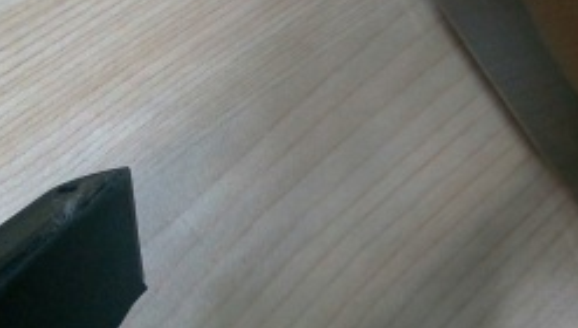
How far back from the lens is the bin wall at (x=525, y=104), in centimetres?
roughly 13.7 cm
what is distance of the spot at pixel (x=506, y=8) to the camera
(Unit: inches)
roughly 5.8 in
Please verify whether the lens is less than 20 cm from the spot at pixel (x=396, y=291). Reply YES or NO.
YES
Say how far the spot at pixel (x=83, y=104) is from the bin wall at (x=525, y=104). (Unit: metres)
roughly 0.121 m
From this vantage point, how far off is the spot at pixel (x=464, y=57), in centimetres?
roughly 14.3 cm
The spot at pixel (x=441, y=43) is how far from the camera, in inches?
roughly 5.7 in
